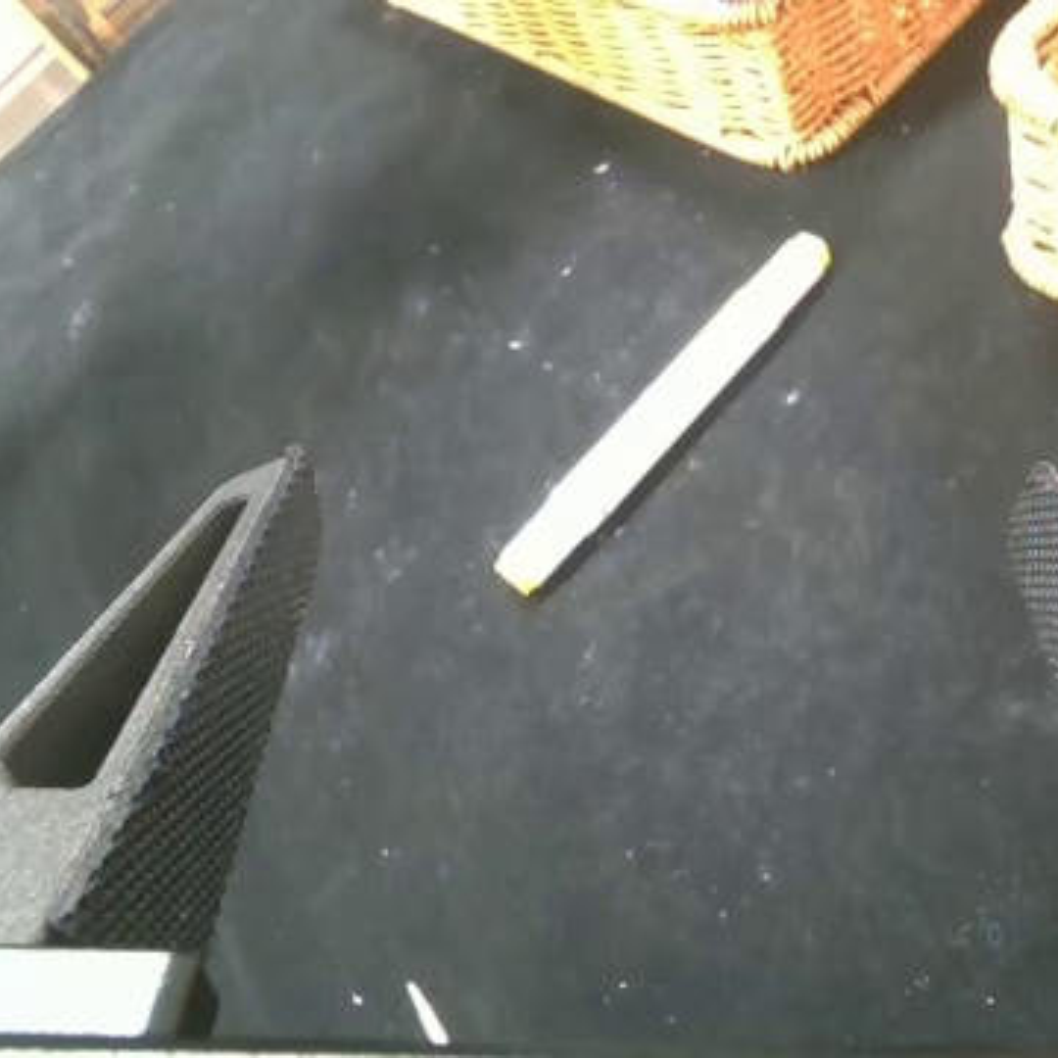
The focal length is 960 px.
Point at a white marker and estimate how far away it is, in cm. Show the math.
Pixel: (615, 465)
Endpoints: (510, 581), (820, 240)
Apparent span = √((820 - 510)² + (581 - 240)²) = 461 px
Actual span ≈ 15.4 cm
Depth = focal length · actual span / apparent span = 960 · 15.4 / 461 = 32.1 cm
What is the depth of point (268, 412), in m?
0.412
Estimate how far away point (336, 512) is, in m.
0.366
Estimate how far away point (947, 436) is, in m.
0.275
